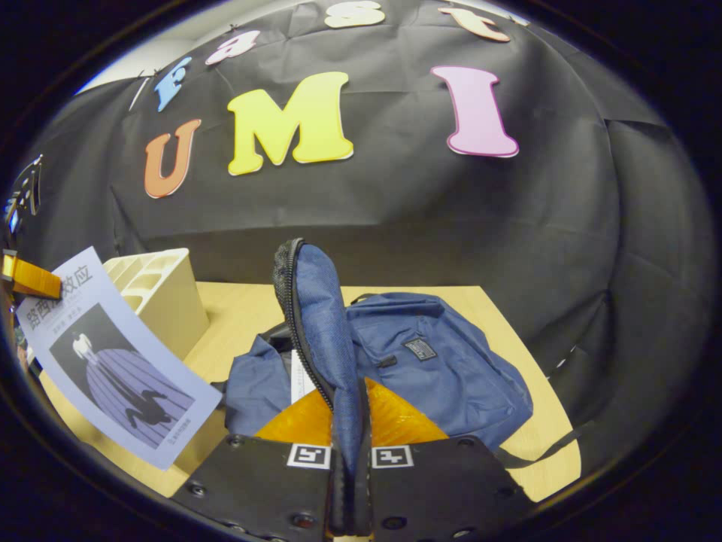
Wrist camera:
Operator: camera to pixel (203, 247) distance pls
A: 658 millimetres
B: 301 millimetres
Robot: A
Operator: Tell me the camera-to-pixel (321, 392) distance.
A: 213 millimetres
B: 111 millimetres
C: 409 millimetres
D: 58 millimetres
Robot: B
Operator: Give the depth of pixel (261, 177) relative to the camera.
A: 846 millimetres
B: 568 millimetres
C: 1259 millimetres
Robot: B
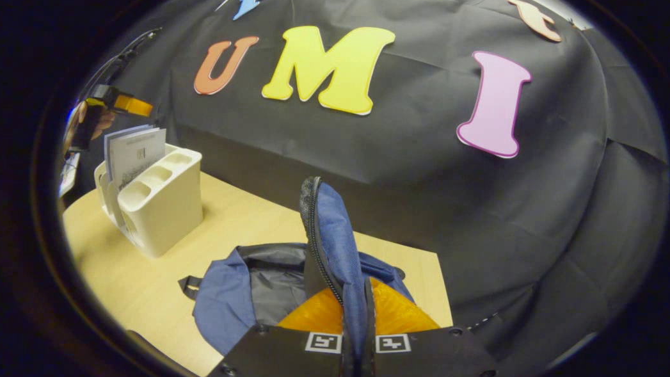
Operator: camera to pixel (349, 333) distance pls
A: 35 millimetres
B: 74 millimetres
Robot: B
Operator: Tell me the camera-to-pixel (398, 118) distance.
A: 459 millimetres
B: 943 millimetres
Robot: A
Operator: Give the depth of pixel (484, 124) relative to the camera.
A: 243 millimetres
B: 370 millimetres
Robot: B
